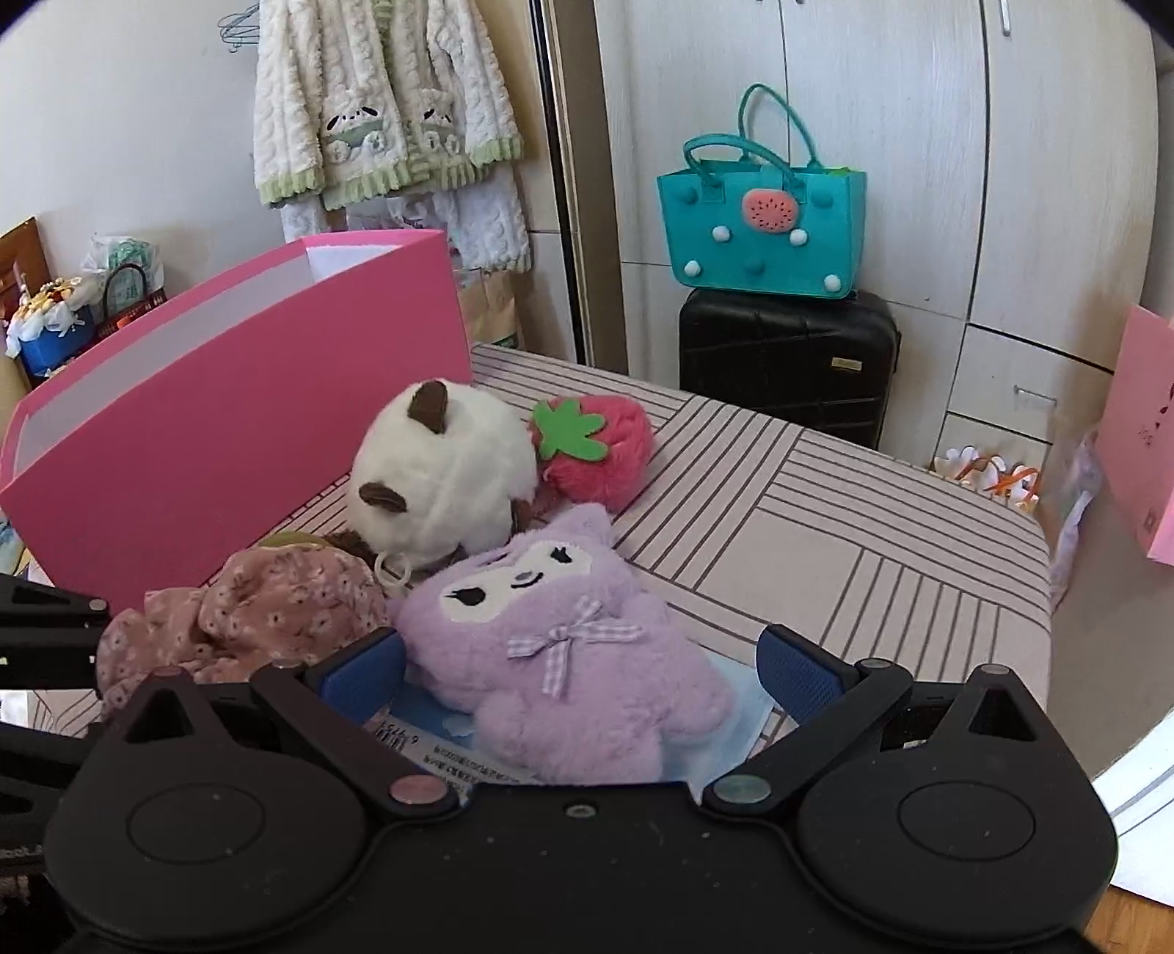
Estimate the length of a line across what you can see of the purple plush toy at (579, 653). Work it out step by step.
Actual size ≈ 6.0 cm
Opposite edges: (475, 727), (658, 598)
Apparent size = √((658 - 475)² + (727 - 598)²) = 224 px
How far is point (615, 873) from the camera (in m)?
0.045
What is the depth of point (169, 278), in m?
1.099
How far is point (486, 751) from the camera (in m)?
0.130
